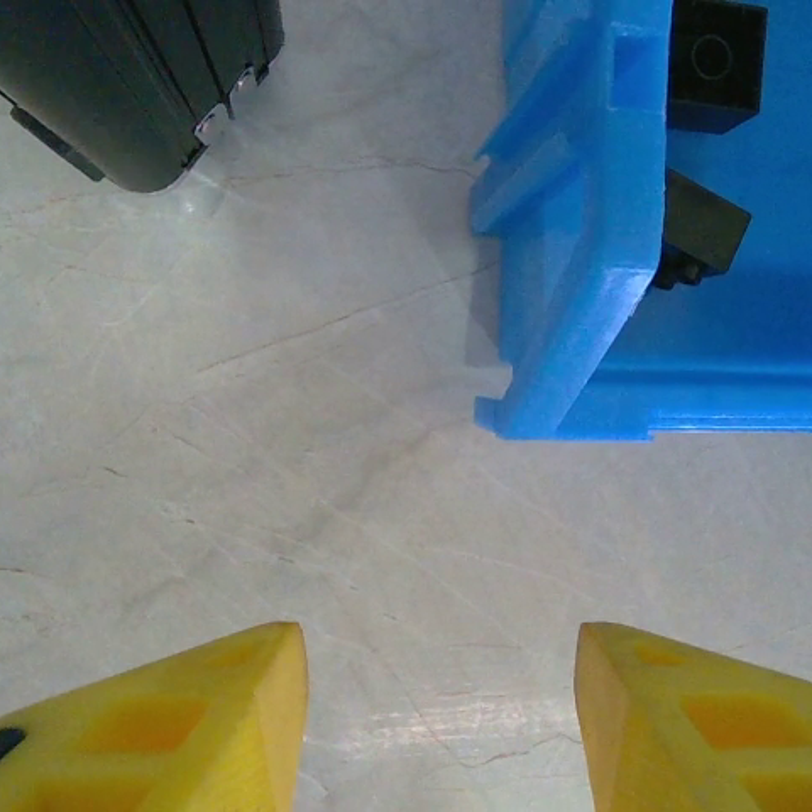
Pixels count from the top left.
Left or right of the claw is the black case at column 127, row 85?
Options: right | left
left
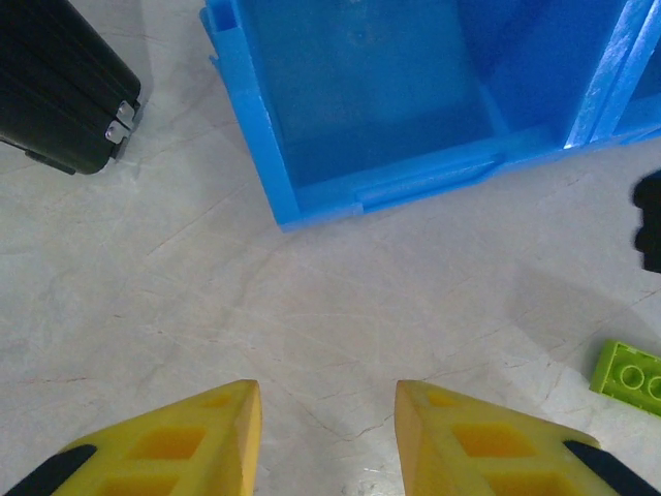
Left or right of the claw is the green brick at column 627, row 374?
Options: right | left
right
